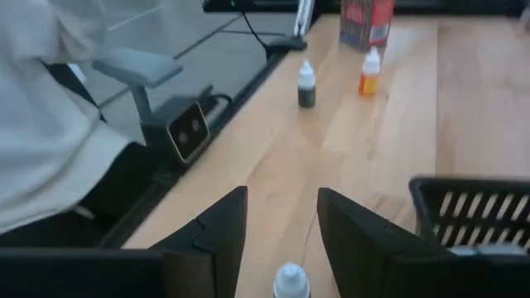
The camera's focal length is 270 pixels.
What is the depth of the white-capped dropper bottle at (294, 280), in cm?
12.3
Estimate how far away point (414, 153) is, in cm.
22.5
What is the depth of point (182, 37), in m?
2.691
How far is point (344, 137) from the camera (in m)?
0.250
